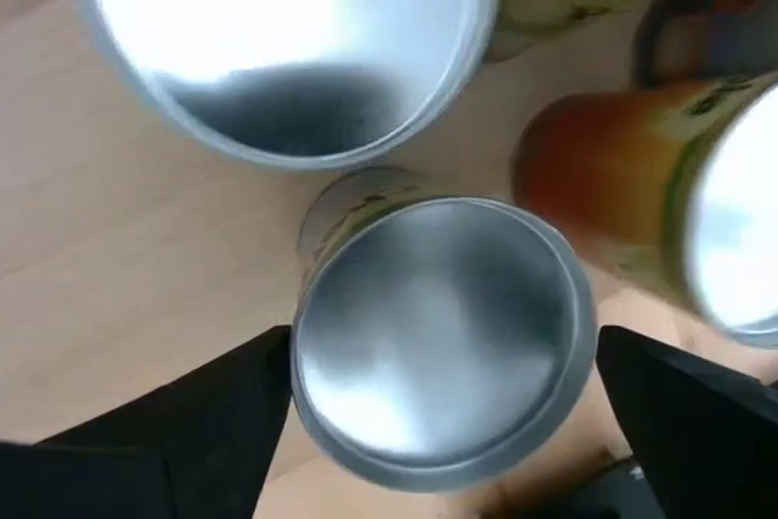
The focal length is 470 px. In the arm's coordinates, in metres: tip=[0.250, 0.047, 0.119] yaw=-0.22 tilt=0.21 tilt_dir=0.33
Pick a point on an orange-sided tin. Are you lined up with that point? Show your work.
Orange-sided tin: pixel (759, 203)
Going straight down, the gripper lands at: (398, 255)
Offset right in the image ≈ 0.070 m
Offset up in the image ≈ 0.031 m
Image right, in the arm's axes = (cos(yaw), sin(yaw)) = (cos(-0.22), sin(-0.22)) = (0.976, -0.218)
Image up, in the arm's axes = (-sin(yaw), cos(yaw)) = (0.218, 0.976)
Move = offset right × image right + offset up × image up = 0.070 × (0.976, -0.218) + 0.031 × (0.218, 0.976) = (0.075, 0.015) m
Goal = tip + move = (0.250, 0.047) + (0.075, 0.015) = (0.325, 0.062) m
Distance to move = √(0.075² + 0.015²) = 0.076 m
Lined up (within 0.02 m)? 0.076 ≥ 0.02, so no
